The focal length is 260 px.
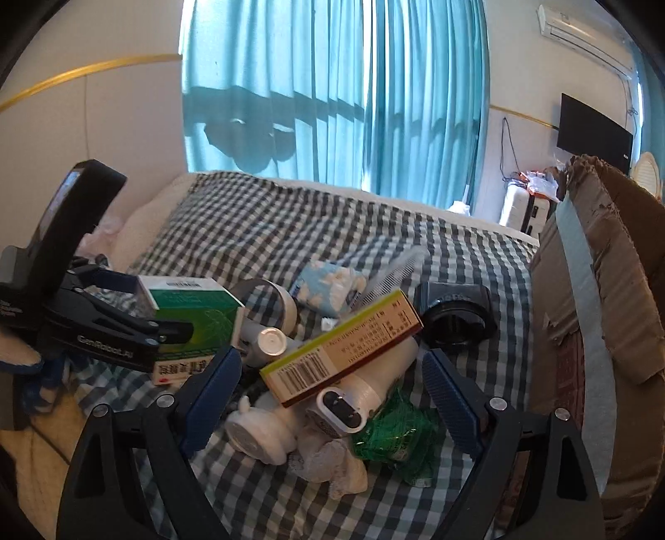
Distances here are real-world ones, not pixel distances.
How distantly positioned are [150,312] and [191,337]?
0.130 ft

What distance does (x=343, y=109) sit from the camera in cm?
147.9

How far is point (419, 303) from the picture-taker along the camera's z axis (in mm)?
202

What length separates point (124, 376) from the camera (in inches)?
6.98

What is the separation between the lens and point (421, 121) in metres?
1.638

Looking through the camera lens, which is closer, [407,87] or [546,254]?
[546,254]

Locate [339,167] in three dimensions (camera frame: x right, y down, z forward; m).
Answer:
(0.059, -0.791, 1.711)

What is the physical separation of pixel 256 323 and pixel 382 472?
185 millimetres

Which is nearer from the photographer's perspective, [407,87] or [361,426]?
[361,426]

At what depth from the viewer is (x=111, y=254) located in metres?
0.380

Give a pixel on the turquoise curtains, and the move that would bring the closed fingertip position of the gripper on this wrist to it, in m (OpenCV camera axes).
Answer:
(333, 96), offset (0.012, -1.170, 1.174)

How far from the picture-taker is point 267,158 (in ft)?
3.190

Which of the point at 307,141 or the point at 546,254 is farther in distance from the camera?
the point at 307,141

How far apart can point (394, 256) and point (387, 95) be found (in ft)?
6.530

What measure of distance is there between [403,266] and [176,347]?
0.759 ft

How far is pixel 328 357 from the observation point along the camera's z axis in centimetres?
15.8

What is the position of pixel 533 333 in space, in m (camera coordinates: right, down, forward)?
(0.191, 0.052, 0.183)

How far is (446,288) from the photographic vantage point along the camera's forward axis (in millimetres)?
201
